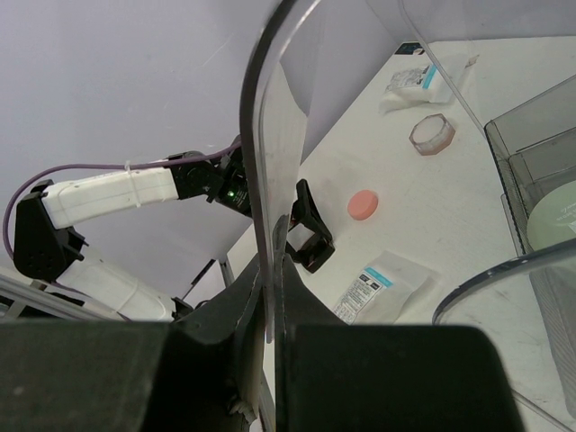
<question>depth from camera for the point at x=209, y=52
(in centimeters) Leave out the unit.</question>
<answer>75.7</answer>
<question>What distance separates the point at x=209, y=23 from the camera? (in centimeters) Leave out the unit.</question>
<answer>73.4</answer>
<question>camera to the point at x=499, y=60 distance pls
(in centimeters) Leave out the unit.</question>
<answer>58.2</answer>
